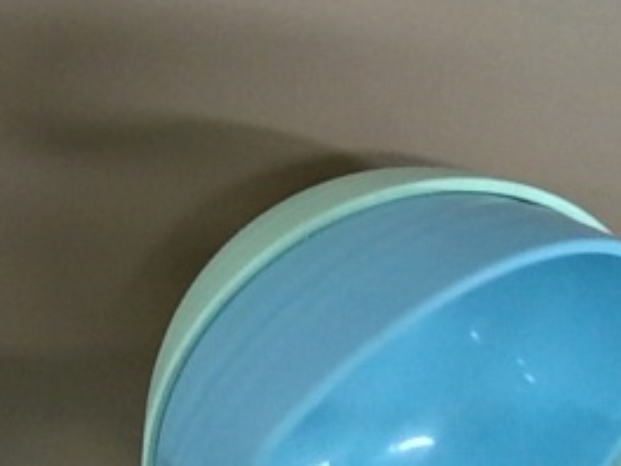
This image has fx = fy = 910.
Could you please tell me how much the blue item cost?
I'm sorry, but I can't tell its price from the photo.
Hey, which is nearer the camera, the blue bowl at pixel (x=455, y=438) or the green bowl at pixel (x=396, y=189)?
the green bowl
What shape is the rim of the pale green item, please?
Curved, apparently round
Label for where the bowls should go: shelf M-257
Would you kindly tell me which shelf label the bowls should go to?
Shelf M-257
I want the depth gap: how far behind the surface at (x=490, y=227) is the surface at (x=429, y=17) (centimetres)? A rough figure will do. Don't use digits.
five centimetres
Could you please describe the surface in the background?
A plain brownish-grey surface
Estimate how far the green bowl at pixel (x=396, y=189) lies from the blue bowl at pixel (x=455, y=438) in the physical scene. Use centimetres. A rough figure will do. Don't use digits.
eight centimetres
